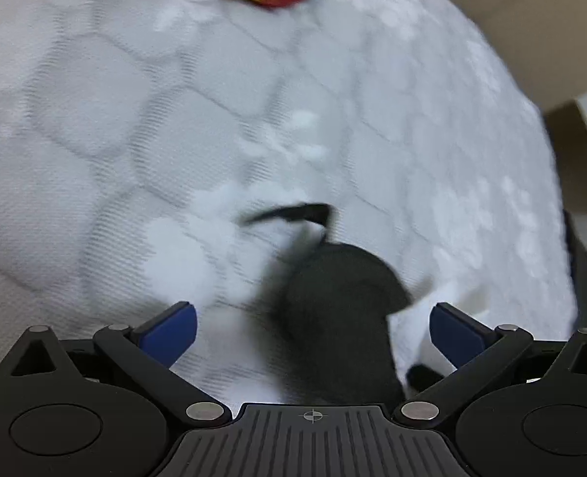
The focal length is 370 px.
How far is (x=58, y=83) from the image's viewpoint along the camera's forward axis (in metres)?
0.151

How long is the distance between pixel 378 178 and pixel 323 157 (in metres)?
0.059

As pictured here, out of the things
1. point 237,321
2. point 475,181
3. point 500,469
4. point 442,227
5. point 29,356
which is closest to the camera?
point 500,469

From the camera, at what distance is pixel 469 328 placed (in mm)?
107

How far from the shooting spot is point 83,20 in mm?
161

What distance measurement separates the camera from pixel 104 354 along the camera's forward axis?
0.083 meters

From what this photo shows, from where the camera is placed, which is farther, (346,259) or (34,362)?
(346,259)

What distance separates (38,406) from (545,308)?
62.8 centimetres

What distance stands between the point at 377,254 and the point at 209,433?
224 millimetres

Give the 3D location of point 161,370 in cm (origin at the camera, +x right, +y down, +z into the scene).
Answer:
(-3.1, 3.1, 7.8)

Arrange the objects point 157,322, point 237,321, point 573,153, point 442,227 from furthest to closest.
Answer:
point 573,153 > point 442,227 > point 237,321 > point 157,322

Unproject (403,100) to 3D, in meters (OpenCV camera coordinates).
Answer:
(0.111, -0.139, 0.340)

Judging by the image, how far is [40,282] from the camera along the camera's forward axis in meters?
0.135

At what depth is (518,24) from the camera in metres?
0.579

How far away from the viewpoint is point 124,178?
0.552 feet

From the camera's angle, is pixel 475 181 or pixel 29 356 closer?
pixel 29 356

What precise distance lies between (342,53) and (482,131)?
27.7 cm

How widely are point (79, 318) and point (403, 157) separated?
28.3 centimetres

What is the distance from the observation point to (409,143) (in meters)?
0.328

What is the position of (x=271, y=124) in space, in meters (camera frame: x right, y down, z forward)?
(-0.015, -0.074, 0.230)

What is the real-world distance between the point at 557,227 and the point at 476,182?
388mm

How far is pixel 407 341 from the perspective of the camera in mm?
265

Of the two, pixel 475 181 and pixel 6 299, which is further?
pixel 475 181
